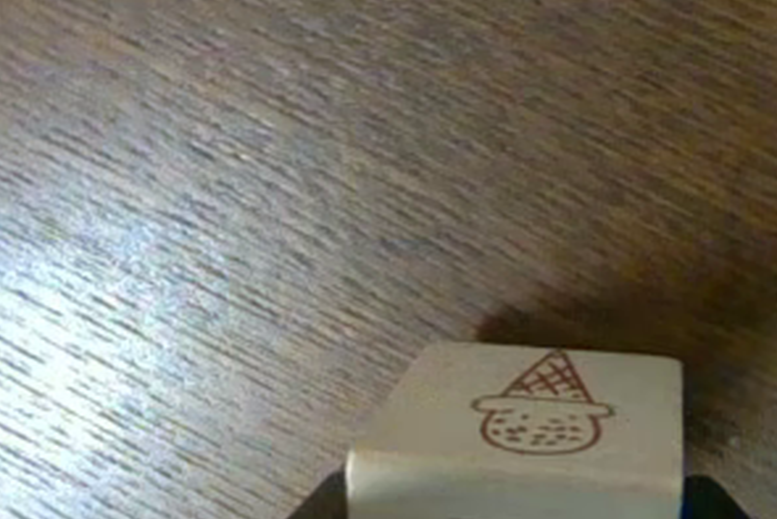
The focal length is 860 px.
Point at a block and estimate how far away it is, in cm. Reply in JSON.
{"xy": [514, 462], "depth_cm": 7.5}
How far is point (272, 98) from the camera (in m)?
0.110
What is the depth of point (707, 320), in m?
0.099
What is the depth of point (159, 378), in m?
0.125
